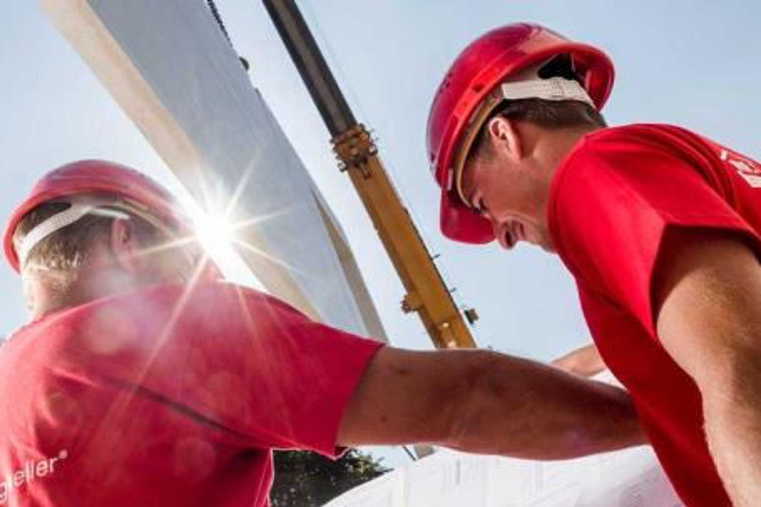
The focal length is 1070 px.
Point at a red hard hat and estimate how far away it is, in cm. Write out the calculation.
Pixel: (479, 86)
Endpoints: (442, 231), (551, 30)
Size in the image = sqrt((551 - 442)^2 + (231 - 30)^2) = 229 px
Physical size: about 27.0 cm
Distance from the camera = focal length * physical size / size in the image = 1070 * 27.0 / 229 = 126.2 cm
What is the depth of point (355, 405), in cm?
105.7
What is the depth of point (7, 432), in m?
1.083
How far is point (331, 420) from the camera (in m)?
1.051
